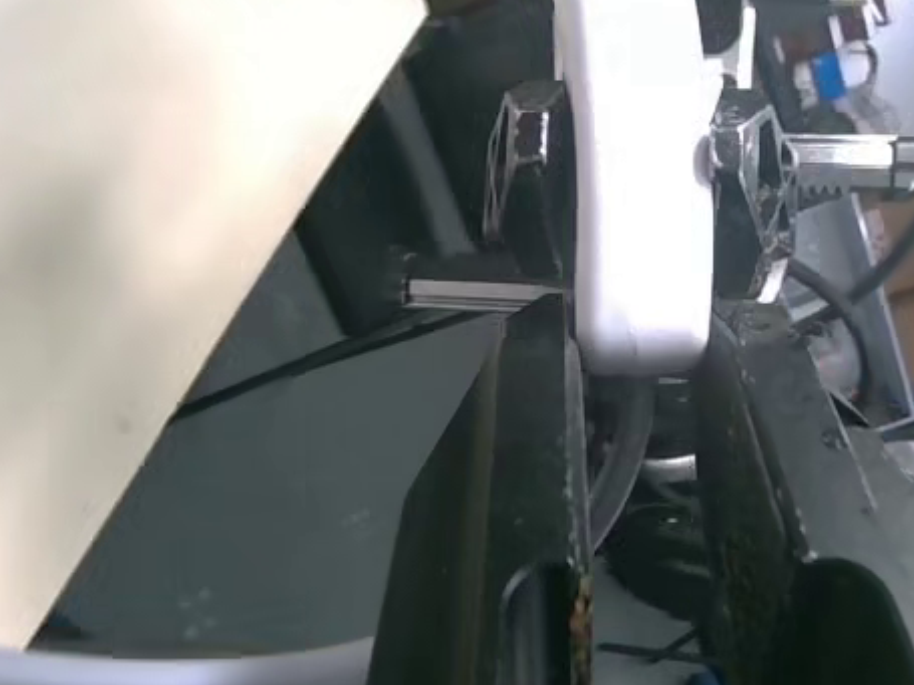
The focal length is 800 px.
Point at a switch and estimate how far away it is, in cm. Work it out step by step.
Position in the image: (633, 121)
Edges: (574, 119), (716, 108)
Apparent size = √((716 - 574)² + (119 - 108)²) = 142 px
Actual size ≈ 1.6 cm
Depth = focal length × actual size / apparent size = 800 × 1.6 / 142 = 9.0 cm
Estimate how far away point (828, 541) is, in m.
0.061
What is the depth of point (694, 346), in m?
0.084
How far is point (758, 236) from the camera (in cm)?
9.6
